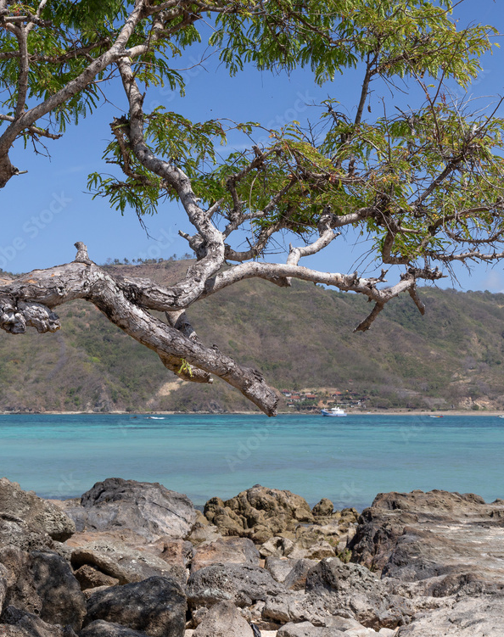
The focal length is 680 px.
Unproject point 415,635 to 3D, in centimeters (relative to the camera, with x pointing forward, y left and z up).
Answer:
(640, -150, -291)

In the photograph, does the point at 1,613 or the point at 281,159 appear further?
the point at 281,159

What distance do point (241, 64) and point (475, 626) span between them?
5716 mm

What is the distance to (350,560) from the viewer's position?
10.6 metres

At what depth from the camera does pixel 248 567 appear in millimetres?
7918

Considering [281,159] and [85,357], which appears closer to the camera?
[281,159]

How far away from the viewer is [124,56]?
16.7 ft

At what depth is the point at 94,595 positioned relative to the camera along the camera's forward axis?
5155mm

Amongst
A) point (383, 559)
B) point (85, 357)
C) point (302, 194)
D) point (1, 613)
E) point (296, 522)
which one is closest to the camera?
point (1, 613)

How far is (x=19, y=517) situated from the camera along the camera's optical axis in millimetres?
6301

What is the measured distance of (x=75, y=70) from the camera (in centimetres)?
623

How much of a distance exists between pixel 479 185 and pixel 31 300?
3897 millimetres

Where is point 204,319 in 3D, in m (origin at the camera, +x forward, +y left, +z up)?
(64.52, 4.56, -0.05)

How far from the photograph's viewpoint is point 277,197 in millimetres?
5737

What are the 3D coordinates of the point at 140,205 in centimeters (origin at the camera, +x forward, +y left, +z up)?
(694, 115, 117)

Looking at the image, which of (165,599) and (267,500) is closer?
(165,599)

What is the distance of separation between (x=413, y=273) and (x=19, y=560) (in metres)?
4.10

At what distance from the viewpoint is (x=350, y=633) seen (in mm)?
6285

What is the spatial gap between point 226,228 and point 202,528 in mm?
7702

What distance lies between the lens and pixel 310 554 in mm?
10392

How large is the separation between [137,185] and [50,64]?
53.1 inches

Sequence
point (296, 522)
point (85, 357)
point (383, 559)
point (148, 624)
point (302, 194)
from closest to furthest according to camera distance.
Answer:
point (148, 624)
point (302, 194)
point (383, 559)
point (296, 522)
point (85, 357)

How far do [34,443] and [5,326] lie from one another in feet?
152
